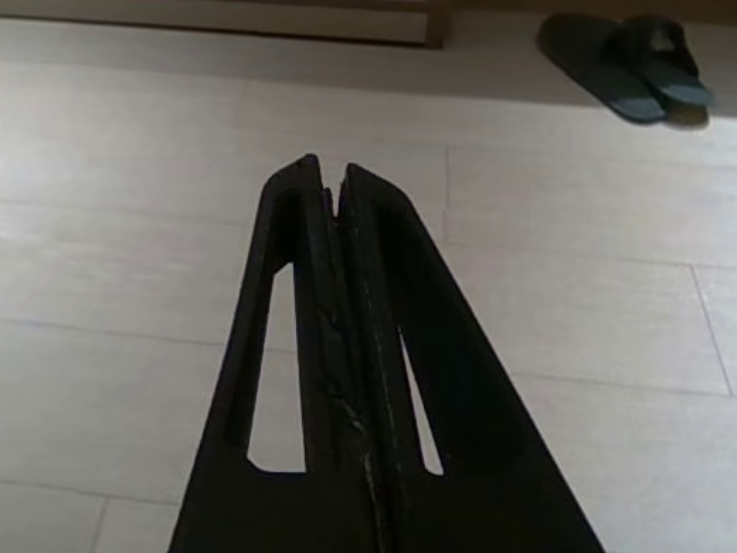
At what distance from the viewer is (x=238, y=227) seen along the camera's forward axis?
42.58 inches

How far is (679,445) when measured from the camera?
945mm

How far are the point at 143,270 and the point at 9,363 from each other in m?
0.190

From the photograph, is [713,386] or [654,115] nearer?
[713,386]

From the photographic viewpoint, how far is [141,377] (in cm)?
94.0

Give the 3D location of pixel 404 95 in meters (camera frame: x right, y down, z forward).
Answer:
(0.049, -0.265, 1.341)

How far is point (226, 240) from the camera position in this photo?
3.571 ft

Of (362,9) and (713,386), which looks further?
(362,9)

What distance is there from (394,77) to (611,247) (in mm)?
427

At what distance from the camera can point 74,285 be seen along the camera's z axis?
101.9 cm

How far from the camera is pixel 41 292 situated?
3.303ft

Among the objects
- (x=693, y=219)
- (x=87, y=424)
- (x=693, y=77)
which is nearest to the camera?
(x=87, y=424)

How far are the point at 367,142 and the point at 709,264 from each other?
452mm

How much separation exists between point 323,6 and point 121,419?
0.766 m

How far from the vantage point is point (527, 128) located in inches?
51.39

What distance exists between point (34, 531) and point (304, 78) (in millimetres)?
783

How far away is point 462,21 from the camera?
1494 millimetres

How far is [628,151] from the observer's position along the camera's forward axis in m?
1.284

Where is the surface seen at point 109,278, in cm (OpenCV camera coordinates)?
(-30.1, 0.2, 103.5)

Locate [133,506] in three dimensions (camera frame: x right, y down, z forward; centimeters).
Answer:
(-21.7, 21.1, 83.4)

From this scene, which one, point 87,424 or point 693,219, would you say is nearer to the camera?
point 87,424

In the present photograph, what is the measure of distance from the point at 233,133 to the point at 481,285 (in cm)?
41.1

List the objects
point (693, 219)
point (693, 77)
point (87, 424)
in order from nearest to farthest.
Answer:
point (87, 424) < point (693, 219) < point (693, 77)
